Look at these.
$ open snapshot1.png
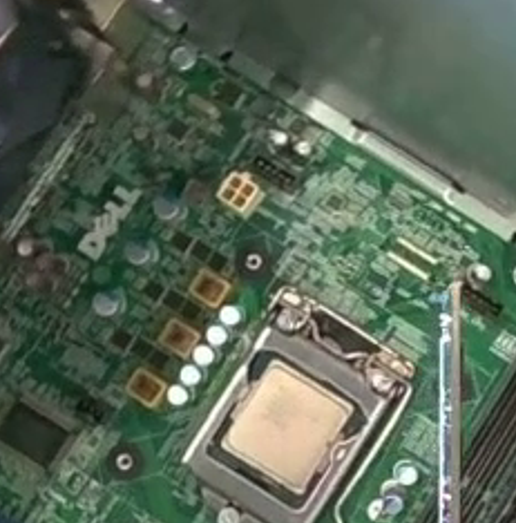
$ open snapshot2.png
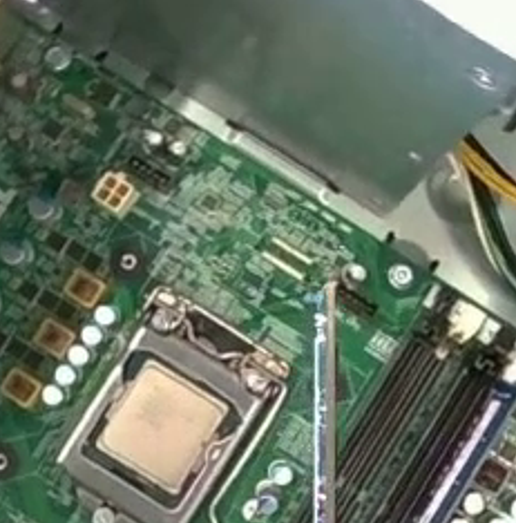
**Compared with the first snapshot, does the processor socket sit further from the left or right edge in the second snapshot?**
right

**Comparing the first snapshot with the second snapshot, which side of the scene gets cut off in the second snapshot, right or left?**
left

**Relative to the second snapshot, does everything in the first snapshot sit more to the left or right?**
right

